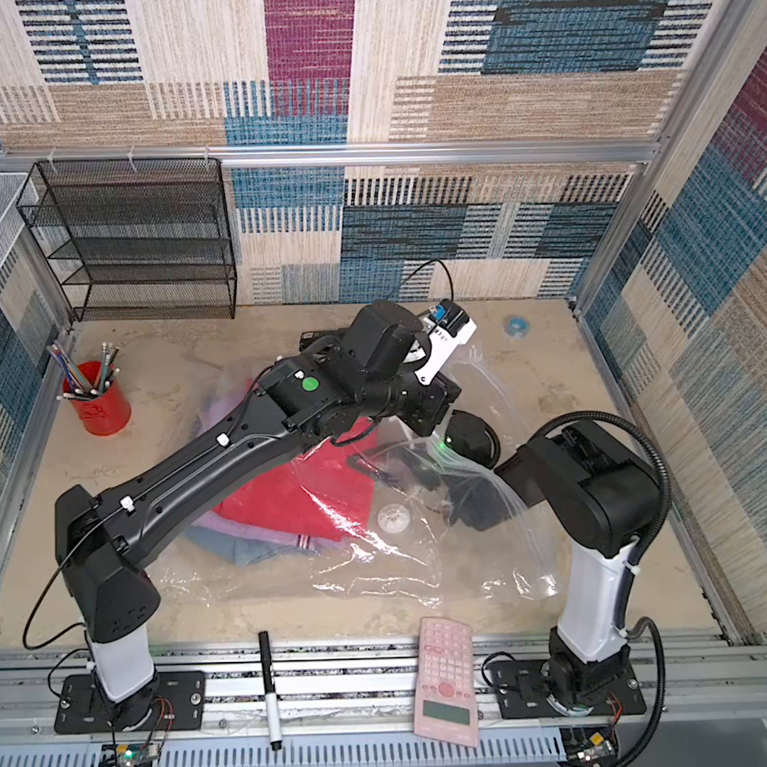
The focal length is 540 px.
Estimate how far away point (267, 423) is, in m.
0.48
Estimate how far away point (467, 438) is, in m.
0.78
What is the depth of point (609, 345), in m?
1.18
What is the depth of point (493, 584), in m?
0.72
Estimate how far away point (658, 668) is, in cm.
73.8
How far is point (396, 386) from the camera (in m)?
0.58
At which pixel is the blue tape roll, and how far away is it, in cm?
(517, 327), 118.5 cm
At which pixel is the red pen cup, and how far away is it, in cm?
(107, 414), 98.6 cm
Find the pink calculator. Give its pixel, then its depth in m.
(445, 653), 0.774 m
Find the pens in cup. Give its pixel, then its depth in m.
(106, 370), 0.940 m
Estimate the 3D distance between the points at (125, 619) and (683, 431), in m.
0.96
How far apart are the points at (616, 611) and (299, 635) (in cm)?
43.0
